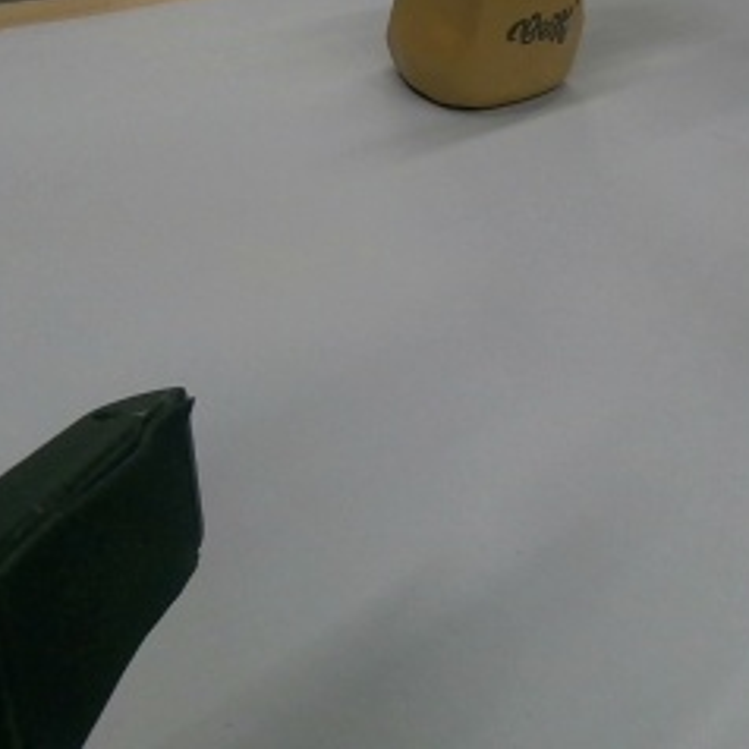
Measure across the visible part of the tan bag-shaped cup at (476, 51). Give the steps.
Actual span ≈ 7.8 cm
Edge pixels: (391, 51), (574, 51)
Span in pixels = 574 − 391 = 183 px
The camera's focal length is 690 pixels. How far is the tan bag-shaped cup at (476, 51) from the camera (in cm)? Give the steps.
Distance = focal length × actual span / span in pixels = 690 × 7.8 / 183 = 29.4 cm
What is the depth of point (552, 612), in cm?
14.2
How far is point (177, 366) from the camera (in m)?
0.18
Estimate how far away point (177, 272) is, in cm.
20.7
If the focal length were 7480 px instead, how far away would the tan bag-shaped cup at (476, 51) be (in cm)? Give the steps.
Distance = focal length × actual span / span in pixels = 7480 × 7.8 / 183 = 318.8 cm
